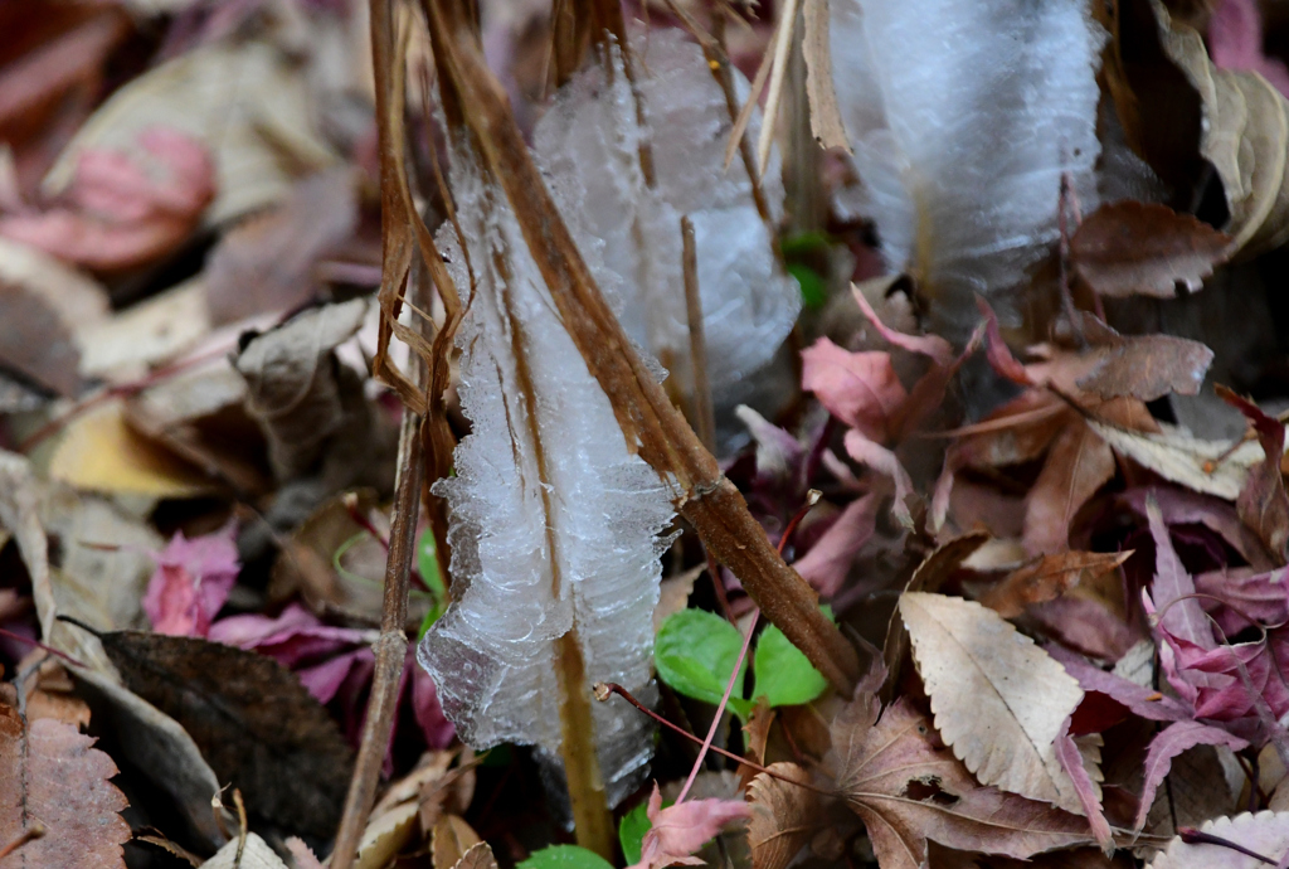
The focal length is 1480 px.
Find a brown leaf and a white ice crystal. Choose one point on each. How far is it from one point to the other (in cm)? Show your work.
Brown leaf: pixel (244, 723), depth ≈ 27.3 cm
White ice crystal: pixel (536, 516), depth ≈ 23.6 cm
Difference across the image ≈ 7.0 cm
Depth difference = 27.3 - 23.6 = 3.7 cm
Straight-line distance = √(difference across the image² + depth difference²) = √(7.0² + 3.7²) = 7.9 cm
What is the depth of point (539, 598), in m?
0.239
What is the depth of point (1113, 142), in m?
0.289
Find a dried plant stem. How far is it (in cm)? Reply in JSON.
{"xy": [696, 340], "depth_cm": 27.3}
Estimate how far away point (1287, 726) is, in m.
0.234
